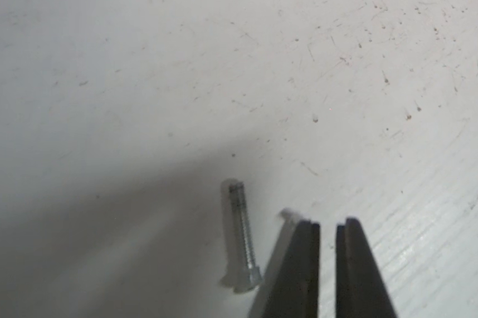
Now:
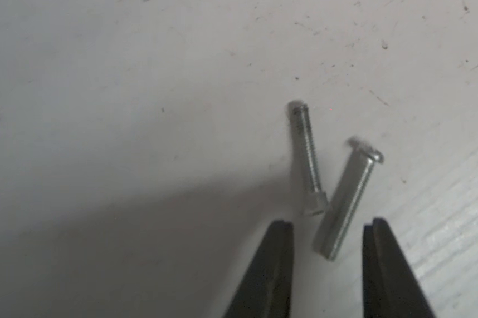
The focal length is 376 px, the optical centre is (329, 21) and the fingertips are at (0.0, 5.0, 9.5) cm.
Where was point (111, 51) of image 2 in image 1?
[45, 138]
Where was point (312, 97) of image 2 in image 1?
[248, 172]
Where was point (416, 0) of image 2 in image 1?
[344, 74]
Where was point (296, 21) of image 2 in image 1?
[233, 99]
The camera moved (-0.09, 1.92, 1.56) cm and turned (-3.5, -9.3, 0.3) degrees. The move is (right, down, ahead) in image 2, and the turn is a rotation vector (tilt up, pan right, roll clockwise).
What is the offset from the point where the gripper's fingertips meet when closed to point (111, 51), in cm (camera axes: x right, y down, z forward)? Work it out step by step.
In image 1: (45, 138)
Lens distortion: small, but non-square pixels can throw off triangulation
Depth ≈ 12.2 cm
Right of the camera = (x − centre x) × depth / focal length = (111 − 329) × 12.2 / 376 = -7.1 cm
Down from the camera = (y − centre y) × depth / focal length = (51 − 21) × 12.2 / 376 = 1.0 cm
Offset = (right, down, depth) − fingertips = (-7.1, 1.0, 12.2) − (0.0, 5.0, 9.5) = (-7.1, -4.0, 2.7) cm
Between the fingers? no
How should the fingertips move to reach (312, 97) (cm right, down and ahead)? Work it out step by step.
In image 1: (248, 172)
Lens distortion: small, but non-square pixels can throw off triangulation
Depth ≈ 12.9 cm
Right of the camera ≈ -0.6 cm
Down from the camera ≈ 2.4 cm
Offset = (right, down, depth) − fingertips = (-0.6, 2.4, 12.9) − (0.0, 5.0, 9.5) = (-0.6, -2.6, 3.4) cm
Between the fingers? no
